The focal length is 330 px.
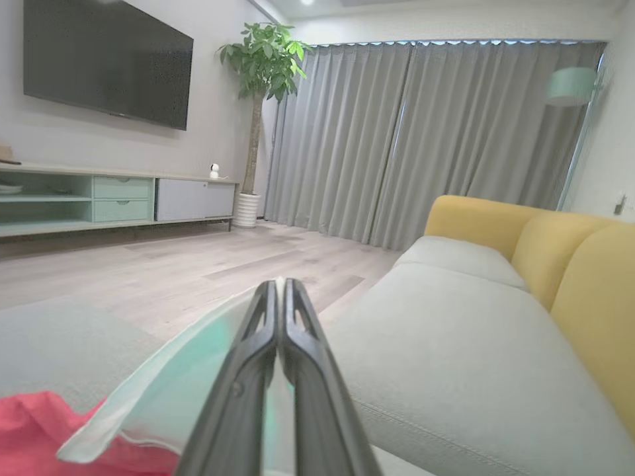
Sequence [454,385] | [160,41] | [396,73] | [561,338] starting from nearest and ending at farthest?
[454,385]
[561,338]
[160,41]
[396,73]

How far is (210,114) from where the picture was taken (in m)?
3.012

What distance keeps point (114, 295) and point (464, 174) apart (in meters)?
3.127

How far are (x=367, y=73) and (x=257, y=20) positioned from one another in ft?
4.037

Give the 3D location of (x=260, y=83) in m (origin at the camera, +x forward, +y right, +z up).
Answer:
(3.228, -0.559, 1.490)

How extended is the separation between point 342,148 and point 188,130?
169.1 cm

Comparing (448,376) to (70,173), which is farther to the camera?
(70,173)

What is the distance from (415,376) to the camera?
55.5 cm

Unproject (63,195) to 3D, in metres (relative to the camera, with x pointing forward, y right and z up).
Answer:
(1.753, -1.482, 0.257)

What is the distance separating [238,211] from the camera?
131.62 inches

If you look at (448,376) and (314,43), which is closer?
(448,376)

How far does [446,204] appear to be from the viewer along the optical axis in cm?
264.5

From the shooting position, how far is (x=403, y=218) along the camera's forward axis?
11.671ft

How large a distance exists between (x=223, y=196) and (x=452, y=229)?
191.7 centimetres

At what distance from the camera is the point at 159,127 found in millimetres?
2505

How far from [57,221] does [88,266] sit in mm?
403

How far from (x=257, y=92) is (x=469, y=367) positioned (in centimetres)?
329.8

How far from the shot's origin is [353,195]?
3747mm

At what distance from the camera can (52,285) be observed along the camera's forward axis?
1.352m

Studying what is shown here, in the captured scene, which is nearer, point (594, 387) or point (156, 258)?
point (594, 387)

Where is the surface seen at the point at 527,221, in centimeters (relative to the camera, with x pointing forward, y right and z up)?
(234.8, 138.9, 10.2)

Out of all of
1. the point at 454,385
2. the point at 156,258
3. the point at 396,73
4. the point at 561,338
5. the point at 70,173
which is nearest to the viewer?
the point at 454,385

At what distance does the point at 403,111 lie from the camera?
3.480 meters
